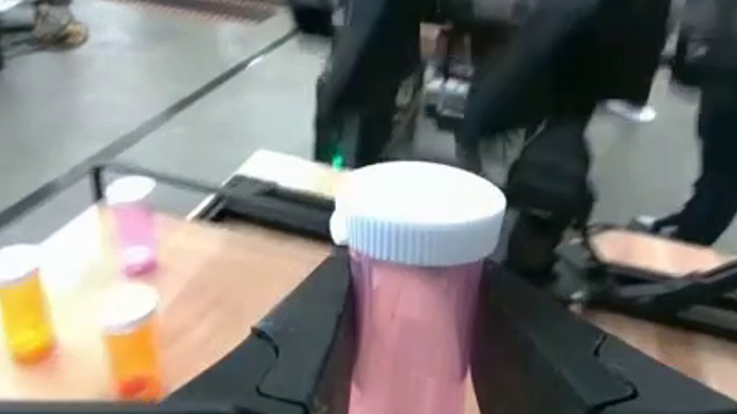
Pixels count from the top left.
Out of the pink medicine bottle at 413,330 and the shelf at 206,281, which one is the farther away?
shelf
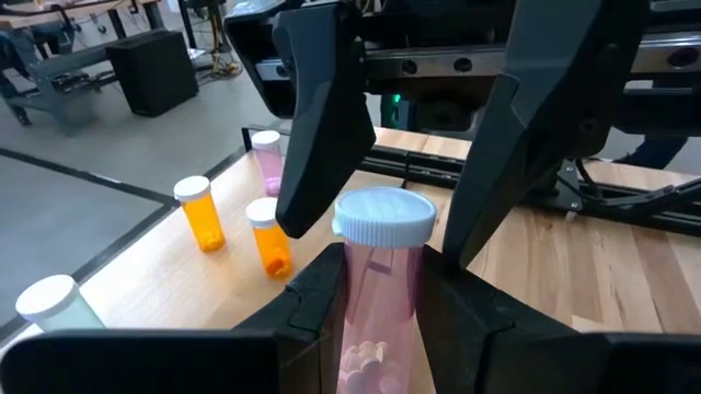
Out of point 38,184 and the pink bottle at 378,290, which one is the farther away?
point 38,184
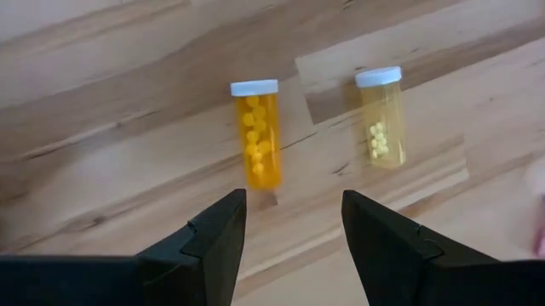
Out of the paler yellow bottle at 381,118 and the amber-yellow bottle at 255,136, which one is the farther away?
paler yellow bottle
